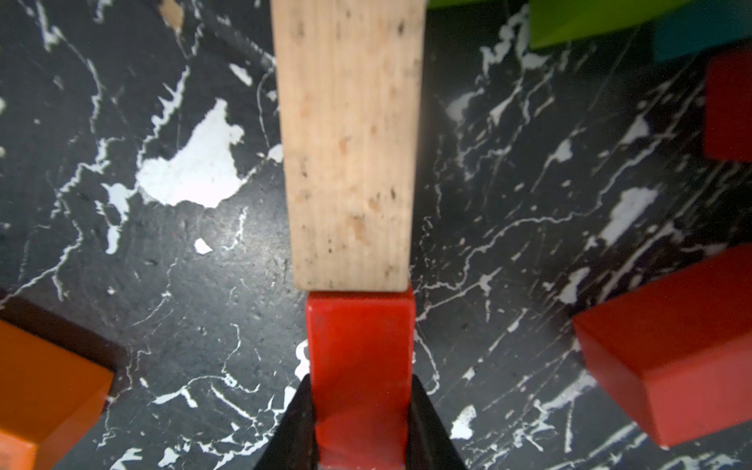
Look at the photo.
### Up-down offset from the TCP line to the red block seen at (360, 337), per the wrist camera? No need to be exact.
38 mm up.

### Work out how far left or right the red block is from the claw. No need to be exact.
6 mm to the left.

